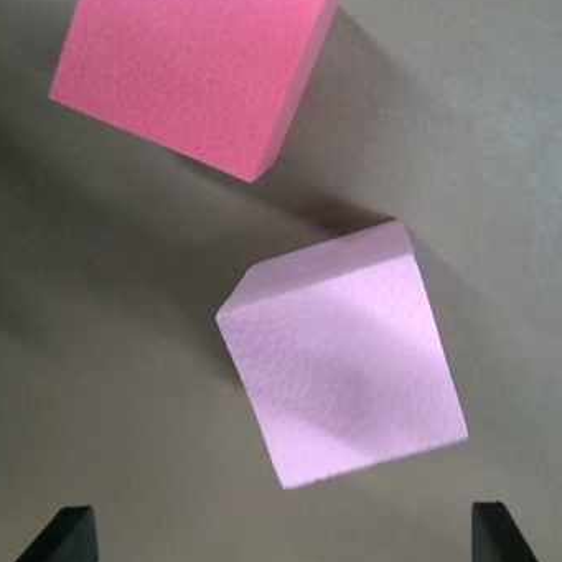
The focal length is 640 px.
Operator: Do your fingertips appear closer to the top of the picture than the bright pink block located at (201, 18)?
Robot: no
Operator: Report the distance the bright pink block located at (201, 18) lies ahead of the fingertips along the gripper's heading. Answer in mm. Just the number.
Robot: 12
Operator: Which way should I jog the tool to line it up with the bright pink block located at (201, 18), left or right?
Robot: left
